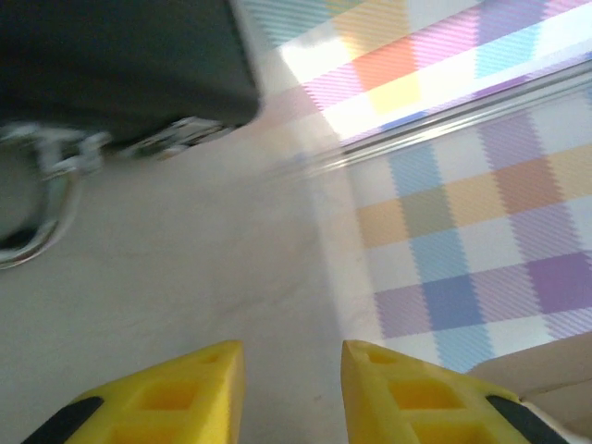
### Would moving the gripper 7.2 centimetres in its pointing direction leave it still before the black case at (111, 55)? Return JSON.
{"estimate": false}

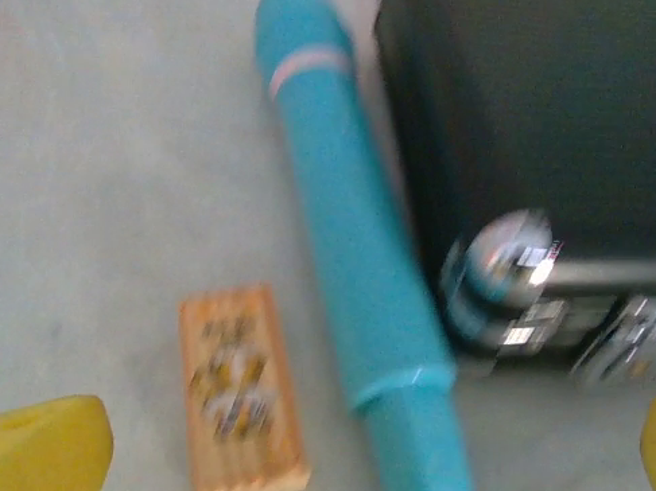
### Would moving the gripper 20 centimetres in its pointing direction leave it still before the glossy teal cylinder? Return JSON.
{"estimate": false}

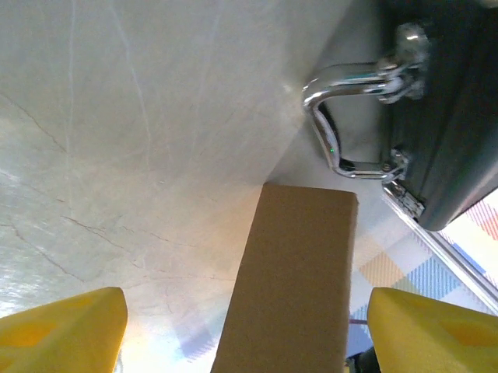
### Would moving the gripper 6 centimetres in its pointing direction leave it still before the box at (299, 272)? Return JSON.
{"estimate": false}

